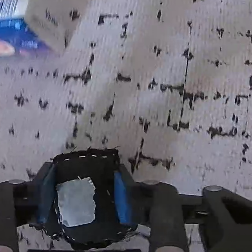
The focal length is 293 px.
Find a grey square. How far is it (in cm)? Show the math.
Pixel: (82, 195)
Edges: (57, 204), (94, 200)
Span in pixels = sqrt((94 - 57)^2 + (204 - 200)^2) = 37 px
Physical span ≈ 1.6 cm
Depth = focal length * physical span / span in pixels = 293 * 1.6 / 37 = 12.7 cm
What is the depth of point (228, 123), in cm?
14.8
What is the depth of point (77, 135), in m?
0.17
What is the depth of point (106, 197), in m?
0.12
